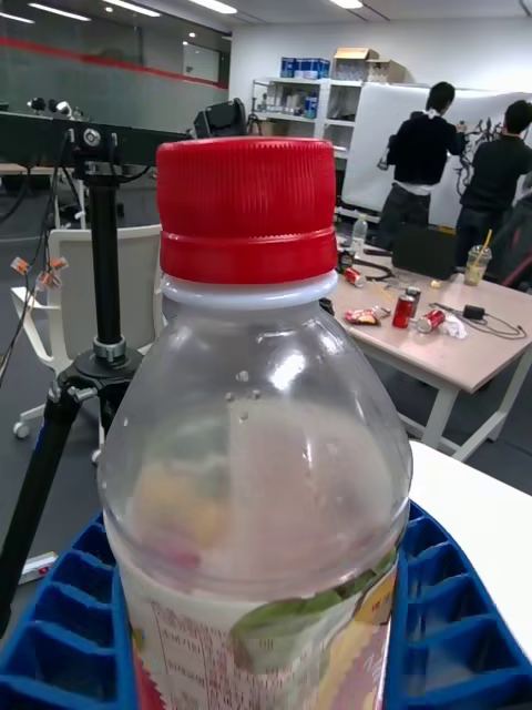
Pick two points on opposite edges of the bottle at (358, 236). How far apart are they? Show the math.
Physical size ≈ 18.8 cm
Edges: (355, 253), (363, 214)
Size in the image = sqrt((363 - 355)^2 + (253 - 214)^2) = 40 px
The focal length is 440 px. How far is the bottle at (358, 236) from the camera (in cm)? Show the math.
Depth = focal length * physical size / size in the image = 440 * 18.8 / 40 = 206.8 cm
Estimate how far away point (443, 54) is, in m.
5.634
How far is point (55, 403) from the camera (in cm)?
59.2
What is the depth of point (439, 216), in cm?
550.6
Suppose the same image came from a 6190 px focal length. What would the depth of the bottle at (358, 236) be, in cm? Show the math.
Depth = focal length * physical size / size in the image = 6190 * 18.8 / 40 = 2909.3 cm
